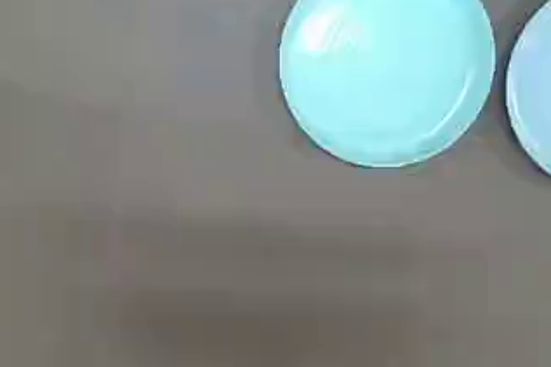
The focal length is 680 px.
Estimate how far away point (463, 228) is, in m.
0.610
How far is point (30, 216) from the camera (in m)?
0.624
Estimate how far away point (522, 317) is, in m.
0.619
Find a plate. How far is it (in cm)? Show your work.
Position in the image: (388, 40)
Edge pixels: (280, 59), (494, 59)
Apparent size = 494 - 280 = 214 px
True size ~ 18.4 cm
Distance = focal length * true size / apparent size = 680 * 18.4 / 214 = 58.5 cm
